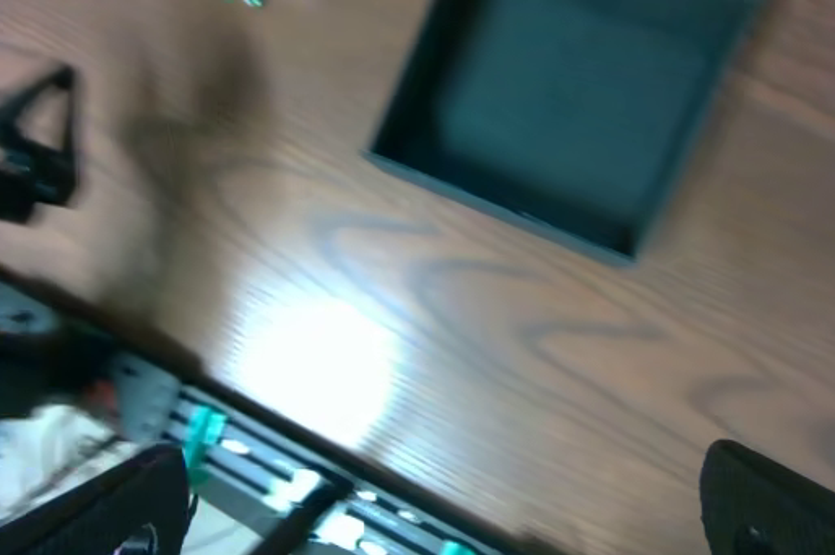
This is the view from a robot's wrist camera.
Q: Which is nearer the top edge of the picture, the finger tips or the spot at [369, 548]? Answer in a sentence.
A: The finger tips are closer to the top edge than the spot at [369, 548].
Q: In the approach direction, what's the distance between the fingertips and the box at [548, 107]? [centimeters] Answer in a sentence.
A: The gripper's remaining advance to be level with the box at [548, 107] is 36.9 centimeters.
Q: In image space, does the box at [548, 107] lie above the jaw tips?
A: Yes.
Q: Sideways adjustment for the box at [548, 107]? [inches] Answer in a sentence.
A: The left/right gap between the gripper fingers and the box at [548, 107] measures 3.4 inches to the right.
